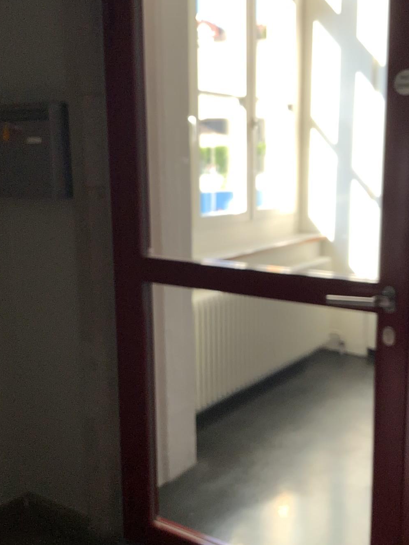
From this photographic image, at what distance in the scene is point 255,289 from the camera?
79.3 inches

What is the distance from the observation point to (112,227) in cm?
234

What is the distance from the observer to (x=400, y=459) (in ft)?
5.96

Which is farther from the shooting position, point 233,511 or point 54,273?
point 233,511

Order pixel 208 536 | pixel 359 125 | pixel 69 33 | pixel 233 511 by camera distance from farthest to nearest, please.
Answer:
pixel 359 125 → pixel 233 511 → pixel 208 536 → pixel 69 33

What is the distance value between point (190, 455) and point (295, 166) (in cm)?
249

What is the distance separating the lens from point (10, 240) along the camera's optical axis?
8.56 ft

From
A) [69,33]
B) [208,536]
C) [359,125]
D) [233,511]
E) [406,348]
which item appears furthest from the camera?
[359,125]

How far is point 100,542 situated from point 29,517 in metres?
0.34

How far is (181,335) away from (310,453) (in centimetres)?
93

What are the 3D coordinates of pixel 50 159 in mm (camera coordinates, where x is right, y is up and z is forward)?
(-521, 384, 2300)

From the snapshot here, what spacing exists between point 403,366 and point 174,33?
166 cm

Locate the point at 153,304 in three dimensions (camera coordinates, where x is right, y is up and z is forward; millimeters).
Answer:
(-207, -130, 2691)

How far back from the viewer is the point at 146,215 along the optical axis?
2330mm

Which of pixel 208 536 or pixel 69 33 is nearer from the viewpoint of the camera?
pixel 69 33

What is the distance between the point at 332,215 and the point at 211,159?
1166mm

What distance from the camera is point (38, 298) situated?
8.51ft

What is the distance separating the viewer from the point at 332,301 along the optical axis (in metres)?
1.88

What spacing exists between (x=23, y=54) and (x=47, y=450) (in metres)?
1.52

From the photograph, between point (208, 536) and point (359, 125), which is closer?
point (208, 536)

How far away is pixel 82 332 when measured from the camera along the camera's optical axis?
8.00 feet

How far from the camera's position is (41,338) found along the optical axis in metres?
2.62

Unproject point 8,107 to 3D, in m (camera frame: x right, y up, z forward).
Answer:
(-0.69, 0.58, 2.39)
